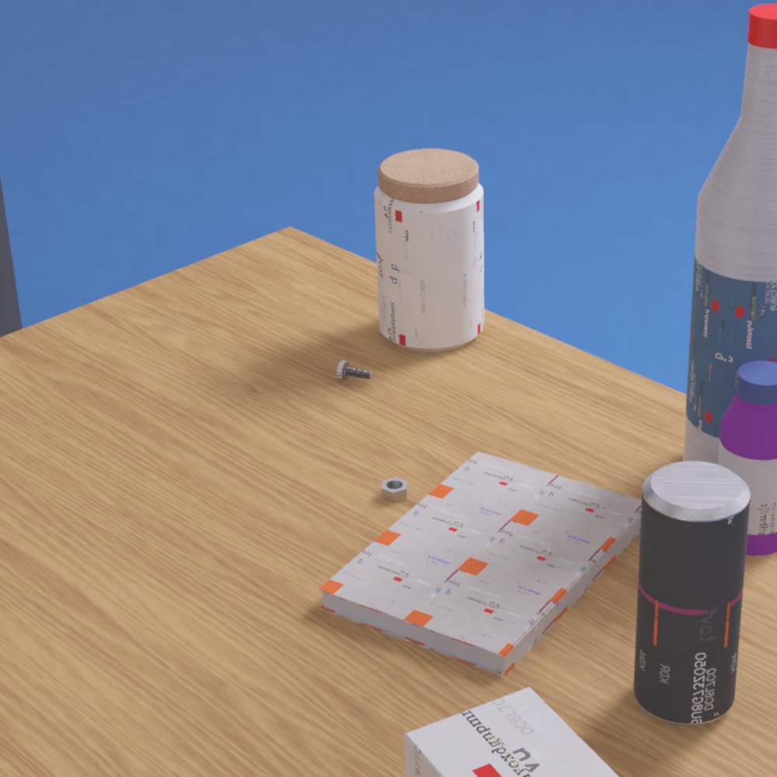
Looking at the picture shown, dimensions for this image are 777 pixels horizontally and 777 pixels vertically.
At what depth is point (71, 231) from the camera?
10.834ft

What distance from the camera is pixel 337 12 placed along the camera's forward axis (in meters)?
4.46

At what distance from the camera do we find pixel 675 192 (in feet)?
11.08

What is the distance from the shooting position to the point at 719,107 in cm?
377.6

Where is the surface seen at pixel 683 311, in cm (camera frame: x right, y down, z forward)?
(48.4, -12.6, 293.3)

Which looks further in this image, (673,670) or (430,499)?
(430,499)

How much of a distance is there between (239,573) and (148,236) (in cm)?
226.8

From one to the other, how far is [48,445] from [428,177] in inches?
12.68

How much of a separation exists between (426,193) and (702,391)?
0.26m

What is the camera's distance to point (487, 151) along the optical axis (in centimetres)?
359.3

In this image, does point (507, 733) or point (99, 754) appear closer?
point (507, 733)

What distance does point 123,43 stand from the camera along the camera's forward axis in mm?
4293

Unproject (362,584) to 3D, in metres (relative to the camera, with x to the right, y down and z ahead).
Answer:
(-0.015, 0.113, 1.027)

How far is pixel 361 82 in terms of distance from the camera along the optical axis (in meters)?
3.99

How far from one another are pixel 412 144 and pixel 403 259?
2403 mm

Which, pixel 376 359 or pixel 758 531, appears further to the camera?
pixel 376 359

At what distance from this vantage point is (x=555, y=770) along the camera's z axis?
79.1cm

